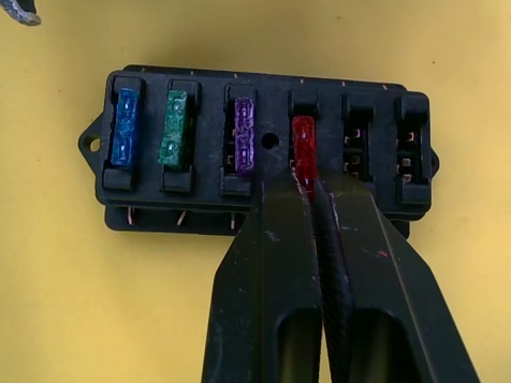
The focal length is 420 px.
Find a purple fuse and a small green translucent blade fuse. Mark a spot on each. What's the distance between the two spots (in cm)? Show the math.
Purple fuse: pixel (244, 119), depth ≈ 11.5 cm
Small green translucent blade fuse: pixel (171, 157), depth ≈ 10.9 cm
Difference in the image plane ≈ 2.1 cm
Depth difference = 11.5 − 10.9 = 0.6 cm
Straight-line distance = √(difference in the image plane² + depth difference²) = √(2.1² + 0.6²) = 2.2 cm
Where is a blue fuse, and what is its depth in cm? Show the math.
Position in the image: (125, 135)
Opposite edges: (121, 166), (130, 89)
Size in the image = √((130 − 121)² + (166 − 89)²) = 78 px
Real size ≈ 2.1 cm
Distance = focal length × real size / size in the image = 420 × 2.1 / 78 = 11.3 cm
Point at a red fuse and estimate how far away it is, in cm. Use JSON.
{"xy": [302, 124], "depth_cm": 11.1}
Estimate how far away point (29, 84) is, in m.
0.130
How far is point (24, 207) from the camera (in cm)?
12.3
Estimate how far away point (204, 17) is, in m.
0.141
